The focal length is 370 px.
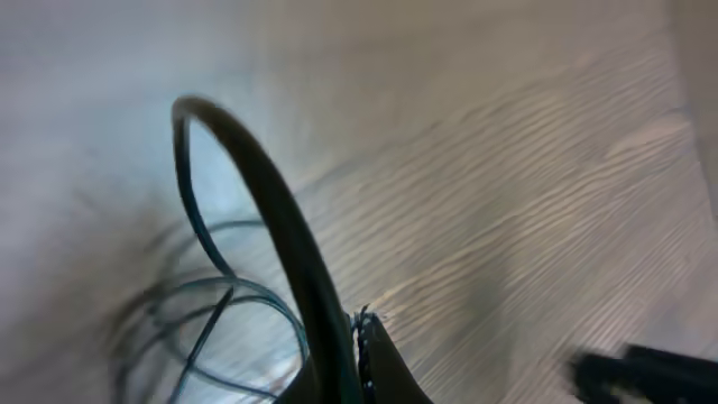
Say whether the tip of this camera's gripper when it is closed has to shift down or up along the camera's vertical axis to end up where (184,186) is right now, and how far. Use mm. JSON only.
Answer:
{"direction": "up", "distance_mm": 45}

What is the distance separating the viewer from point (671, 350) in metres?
0.530

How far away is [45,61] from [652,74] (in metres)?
0.710

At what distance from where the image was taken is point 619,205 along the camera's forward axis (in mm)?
485

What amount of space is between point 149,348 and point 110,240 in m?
0.074

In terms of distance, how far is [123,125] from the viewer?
0.767 feet

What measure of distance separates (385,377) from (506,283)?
35.8 cm

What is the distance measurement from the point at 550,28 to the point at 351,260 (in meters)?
0.373

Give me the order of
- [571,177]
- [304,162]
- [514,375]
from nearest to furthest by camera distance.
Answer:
[304,162], [514,375], [571,177]

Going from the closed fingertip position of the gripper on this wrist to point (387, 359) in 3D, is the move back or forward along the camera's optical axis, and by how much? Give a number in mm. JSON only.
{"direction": "back", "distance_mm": 27}

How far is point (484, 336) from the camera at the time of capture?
366 mm

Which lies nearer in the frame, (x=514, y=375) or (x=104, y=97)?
(x=104, y=97)

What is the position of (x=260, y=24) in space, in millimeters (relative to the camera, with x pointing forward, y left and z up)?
(277, 76, 137)

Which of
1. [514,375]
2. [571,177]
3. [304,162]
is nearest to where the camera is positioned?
[304,162]

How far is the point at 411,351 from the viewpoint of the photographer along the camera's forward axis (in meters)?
0.326

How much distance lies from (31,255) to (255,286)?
13.1cm

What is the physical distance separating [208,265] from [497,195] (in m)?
0.286

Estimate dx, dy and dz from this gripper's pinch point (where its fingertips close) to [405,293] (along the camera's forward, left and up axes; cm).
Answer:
(23.0, -4.1, -4.7)

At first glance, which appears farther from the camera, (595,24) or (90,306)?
(595,24)

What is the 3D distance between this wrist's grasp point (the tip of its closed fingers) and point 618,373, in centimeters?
13.4

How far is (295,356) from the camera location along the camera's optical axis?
0.914 ft

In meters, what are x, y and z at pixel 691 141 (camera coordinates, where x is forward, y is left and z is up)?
(0.585, -0.537, 0.099)

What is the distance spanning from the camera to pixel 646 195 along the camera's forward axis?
517mm

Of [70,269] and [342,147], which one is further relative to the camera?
[342,147]

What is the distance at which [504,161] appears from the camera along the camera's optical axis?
1.274 feet

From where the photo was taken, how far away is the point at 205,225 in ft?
0.833

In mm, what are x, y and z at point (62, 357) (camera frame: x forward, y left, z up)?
(215, 177, -92)
